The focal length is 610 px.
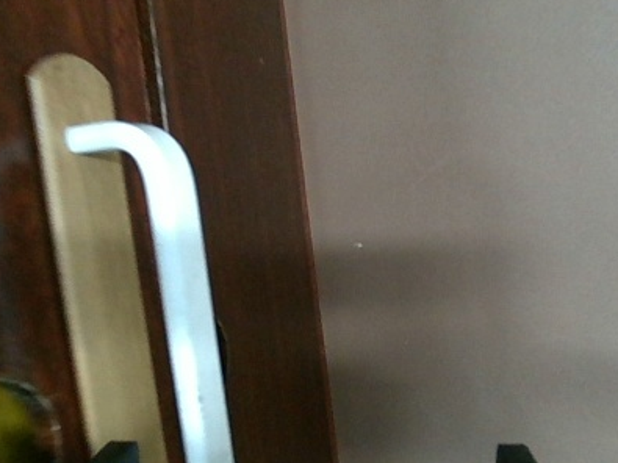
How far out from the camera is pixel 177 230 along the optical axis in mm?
163

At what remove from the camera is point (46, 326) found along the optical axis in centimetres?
16.7

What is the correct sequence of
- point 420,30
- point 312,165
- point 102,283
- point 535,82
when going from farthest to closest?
1. point 312,165
2. point 420,30
3. point 535,82
4. point 102,283

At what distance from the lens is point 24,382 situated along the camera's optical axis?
159 millimetres

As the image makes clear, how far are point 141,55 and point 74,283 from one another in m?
0.08

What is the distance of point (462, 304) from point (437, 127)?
8.6 cm

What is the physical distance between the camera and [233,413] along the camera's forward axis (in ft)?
0.80

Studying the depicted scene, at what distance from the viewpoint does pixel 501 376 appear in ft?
0.94

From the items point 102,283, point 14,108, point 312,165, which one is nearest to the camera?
point 14,108

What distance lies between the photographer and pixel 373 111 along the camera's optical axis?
0.30 metres

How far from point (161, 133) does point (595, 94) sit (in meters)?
0.19

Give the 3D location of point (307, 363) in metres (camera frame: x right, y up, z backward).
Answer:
(0.000, -0.067, -0.307)

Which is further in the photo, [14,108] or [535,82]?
[535,82]

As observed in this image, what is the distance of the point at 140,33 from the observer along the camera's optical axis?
0.693 feet

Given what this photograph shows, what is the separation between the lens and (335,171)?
1.025 feet

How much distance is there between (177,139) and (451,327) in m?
0.16

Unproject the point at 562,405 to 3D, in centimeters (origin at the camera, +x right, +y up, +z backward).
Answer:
(12.0, -8.3, -27.6)

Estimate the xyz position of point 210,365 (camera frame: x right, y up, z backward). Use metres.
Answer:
(-0.027, -0.037, -0.169)

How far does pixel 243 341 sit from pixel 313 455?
9.0 centimetres

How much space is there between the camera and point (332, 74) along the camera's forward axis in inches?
12.09

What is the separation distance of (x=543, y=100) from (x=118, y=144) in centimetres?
18.7

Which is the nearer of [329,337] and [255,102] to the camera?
[255,102]

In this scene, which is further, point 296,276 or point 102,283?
point 296,276
